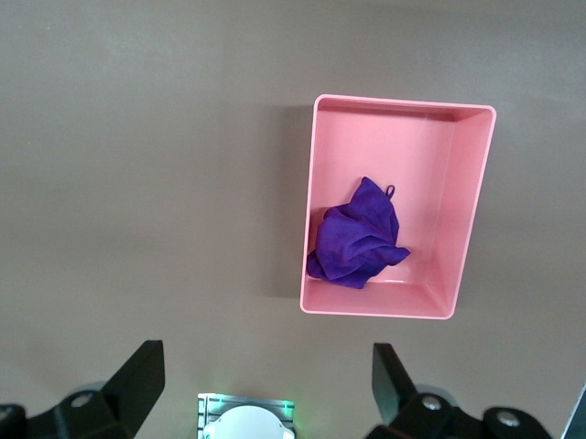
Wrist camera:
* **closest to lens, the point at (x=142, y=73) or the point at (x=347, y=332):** The point at (x=142, y=73).
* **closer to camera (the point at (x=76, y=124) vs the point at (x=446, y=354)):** The point at (x=76, y=124).
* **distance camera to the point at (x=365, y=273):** 612 mm.
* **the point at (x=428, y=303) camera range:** 594 mm.
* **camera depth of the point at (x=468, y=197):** 520 mm.
